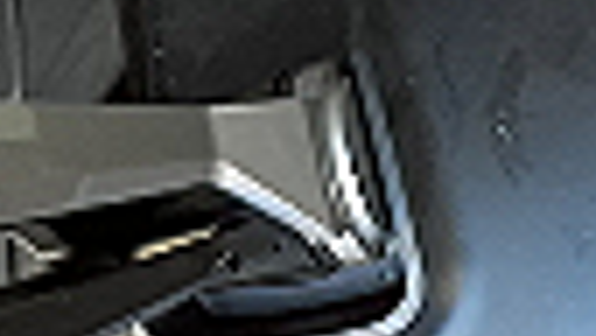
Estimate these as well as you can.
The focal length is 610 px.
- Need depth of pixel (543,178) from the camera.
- Looks like 0.373 meters.
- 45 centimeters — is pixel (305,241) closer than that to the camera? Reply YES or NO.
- YES
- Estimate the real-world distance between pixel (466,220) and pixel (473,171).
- It comes to 0.032 meters.
